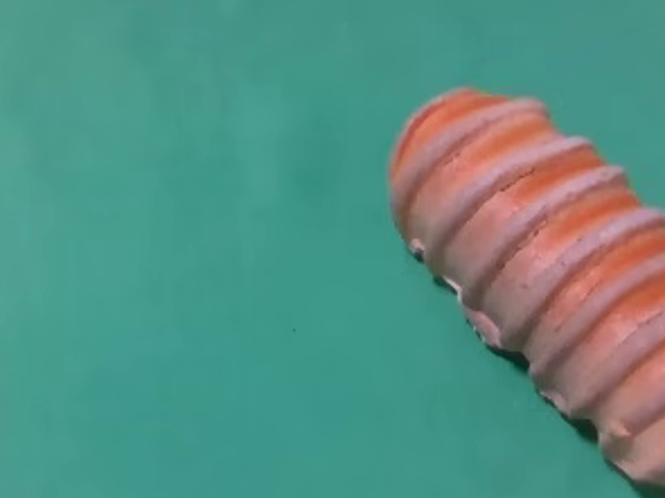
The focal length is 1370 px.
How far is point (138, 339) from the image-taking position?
0.369 meters

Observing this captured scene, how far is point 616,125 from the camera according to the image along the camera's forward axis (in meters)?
0.437

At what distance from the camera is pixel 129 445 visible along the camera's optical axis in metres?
0.347

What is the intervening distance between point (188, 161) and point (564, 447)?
14.2 cm

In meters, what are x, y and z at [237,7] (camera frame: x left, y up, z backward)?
(0.032, 0.080, -0.462)

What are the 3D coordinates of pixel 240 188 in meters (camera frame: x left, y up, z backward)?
(0.027, 0.018, -0.408)

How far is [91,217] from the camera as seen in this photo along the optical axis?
39.6 centimetres

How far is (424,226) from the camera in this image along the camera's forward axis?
36.2 centimetres

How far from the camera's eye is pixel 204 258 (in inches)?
15.32

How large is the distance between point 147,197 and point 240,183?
1.10 inches

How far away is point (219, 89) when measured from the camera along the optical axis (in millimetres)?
435

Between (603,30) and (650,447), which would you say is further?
(603,30)

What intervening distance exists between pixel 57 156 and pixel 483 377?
144 millimetres

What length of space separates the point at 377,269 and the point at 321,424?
0.056 metres

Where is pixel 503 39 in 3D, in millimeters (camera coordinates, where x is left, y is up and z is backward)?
(-56, 69, -461)

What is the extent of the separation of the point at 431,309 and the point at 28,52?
0.158m

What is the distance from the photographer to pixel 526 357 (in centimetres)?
35.6

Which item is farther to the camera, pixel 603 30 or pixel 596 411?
pixel 603 30

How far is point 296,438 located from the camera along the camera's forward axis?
1.155ft

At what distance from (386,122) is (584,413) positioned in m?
0.128
